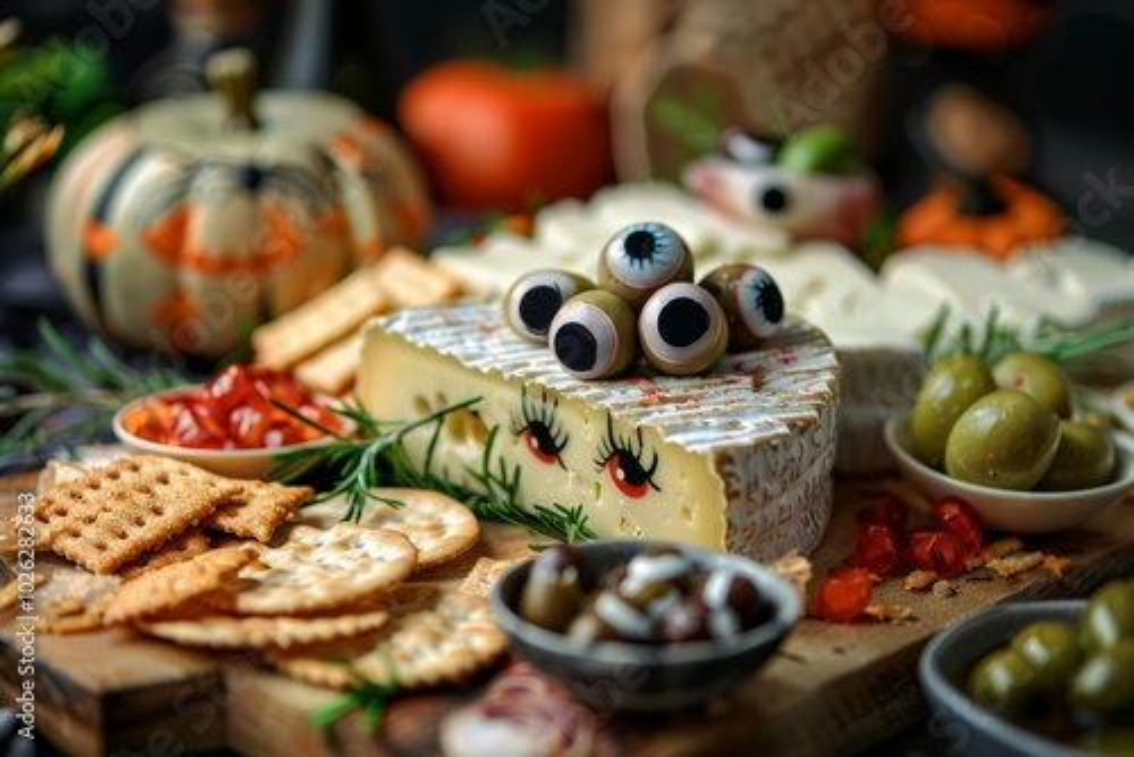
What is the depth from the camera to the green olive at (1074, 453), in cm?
59.1
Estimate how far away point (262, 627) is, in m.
0.509
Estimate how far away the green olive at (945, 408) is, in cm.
60.2
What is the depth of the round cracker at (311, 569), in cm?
53.4
